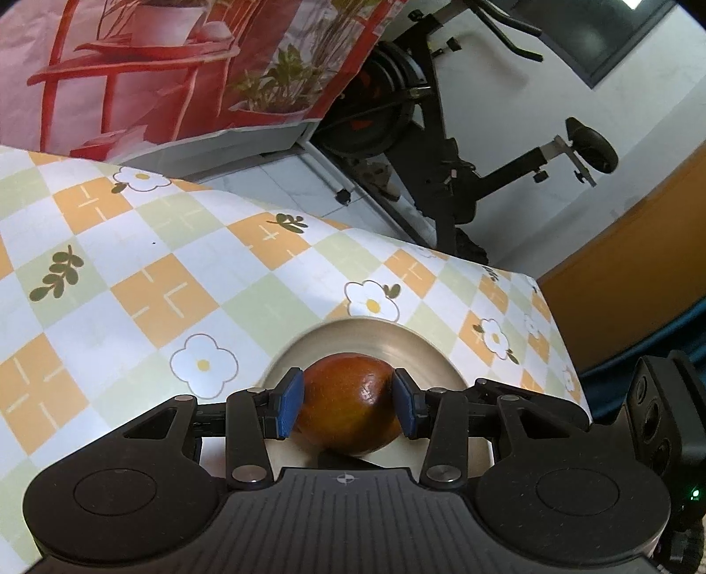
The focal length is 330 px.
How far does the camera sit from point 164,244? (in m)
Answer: 0.204
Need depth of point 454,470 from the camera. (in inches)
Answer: 2.4
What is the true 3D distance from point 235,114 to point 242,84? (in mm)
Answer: 97
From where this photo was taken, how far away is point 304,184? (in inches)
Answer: 46.0
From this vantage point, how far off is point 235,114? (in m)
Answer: 0.752
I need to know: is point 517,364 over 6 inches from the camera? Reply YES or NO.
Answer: YES
